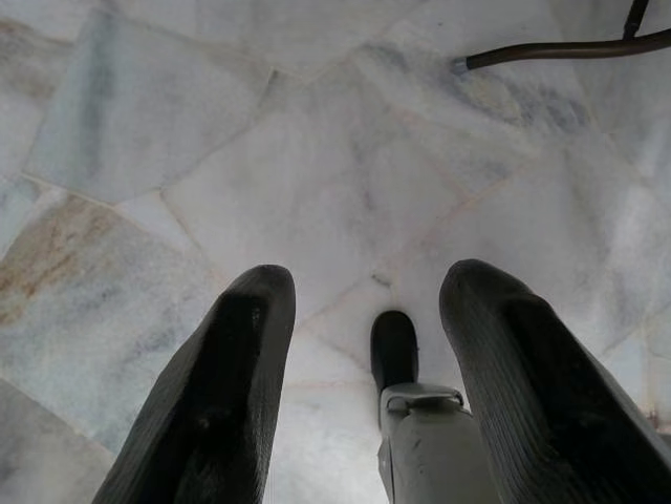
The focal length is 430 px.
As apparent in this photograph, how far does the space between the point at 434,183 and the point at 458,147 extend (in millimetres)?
73

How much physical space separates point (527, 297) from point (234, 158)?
2.279ft

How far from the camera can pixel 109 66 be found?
741mm

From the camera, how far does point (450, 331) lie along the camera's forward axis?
0.10 metres

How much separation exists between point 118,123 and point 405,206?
0.51 metres

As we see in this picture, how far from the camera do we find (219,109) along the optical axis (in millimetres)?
727

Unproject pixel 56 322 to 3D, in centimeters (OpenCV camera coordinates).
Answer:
(-47.2, 11.7, 70.8)

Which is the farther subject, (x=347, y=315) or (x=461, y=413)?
(x=347, y=315)

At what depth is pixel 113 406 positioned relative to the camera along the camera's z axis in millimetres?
693

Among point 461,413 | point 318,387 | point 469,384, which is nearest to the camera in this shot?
point 469,384

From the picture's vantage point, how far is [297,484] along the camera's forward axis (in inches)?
26.33

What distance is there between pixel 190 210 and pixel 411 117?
1.320ft

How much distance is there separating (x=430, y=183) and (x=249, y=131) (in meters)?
0.32

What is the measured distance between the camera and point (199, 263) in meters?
0.71

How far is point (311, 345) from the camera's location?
68.8 cm

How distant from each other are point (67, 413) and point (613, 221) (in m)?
0.95

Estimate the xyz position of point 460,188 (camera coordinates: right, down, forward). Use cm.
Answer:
(20.0, -10.5, 70.3)

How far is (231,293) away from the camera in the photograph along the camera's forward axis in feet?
0.30

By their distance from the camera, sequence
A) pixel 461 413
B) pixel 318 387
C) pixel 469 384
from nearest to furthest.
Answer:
1. pixel 469 384
2. pixel 461 413
3. pixel 318 387

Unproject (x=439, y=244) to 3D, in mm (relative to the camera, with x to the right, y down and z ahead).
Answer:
(164, -14, 696)

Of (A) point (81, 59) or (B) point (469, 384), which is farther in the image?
(A) point (81, 59)

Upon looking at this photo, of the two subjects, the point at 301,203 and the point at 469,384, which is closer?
the point at 469,384

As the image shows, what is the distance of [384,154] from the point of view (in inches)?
28.00
